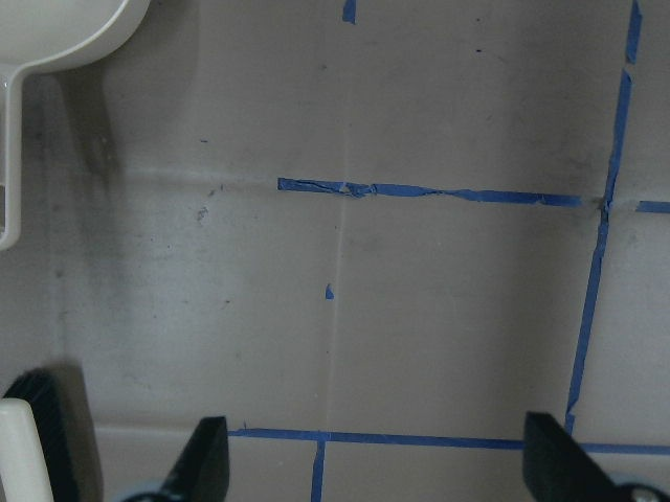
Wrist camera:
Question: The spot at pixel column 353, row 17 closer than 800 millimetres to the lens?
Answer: yes

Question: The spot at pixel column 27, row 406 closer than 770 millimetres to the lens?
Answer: yes

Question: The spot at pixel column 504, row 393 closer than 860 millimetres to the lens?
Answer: yes

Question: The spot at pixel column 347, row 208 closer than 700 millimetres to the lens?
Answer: yes

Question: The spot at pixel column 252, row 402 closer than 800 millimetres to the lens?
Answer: yes

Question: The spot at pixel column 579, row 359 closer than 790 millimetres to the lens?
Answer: yes

